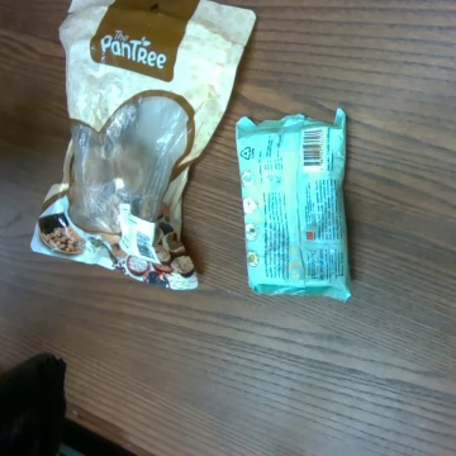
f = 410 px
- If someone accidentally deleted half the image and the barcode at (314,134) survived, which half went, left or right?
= left
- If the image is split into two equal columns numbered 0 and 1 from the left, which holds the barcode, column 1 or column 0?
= column 1
